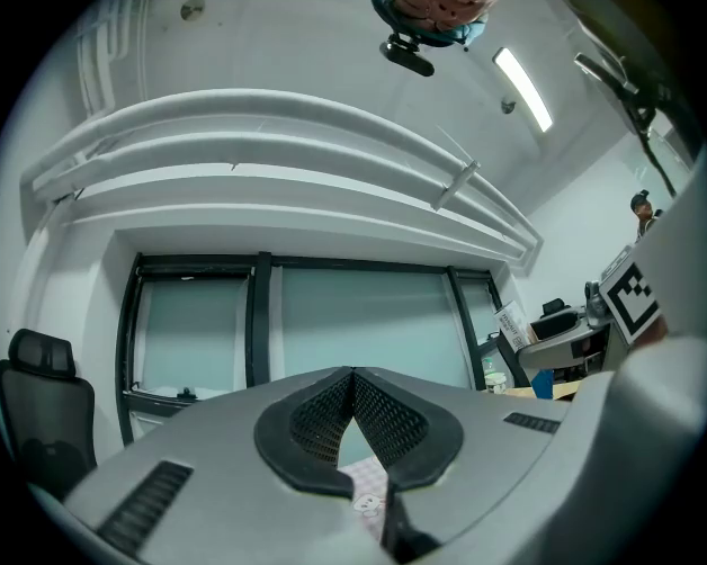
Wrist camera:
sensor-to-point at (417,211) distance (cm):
114.5
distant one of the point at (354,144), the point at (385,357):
point at (385,357)
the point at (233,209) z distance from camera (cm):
75.7
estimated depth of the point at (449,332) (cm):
142.4
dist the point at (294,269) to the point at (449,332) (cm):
144.4
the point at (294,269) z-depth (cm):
112.0
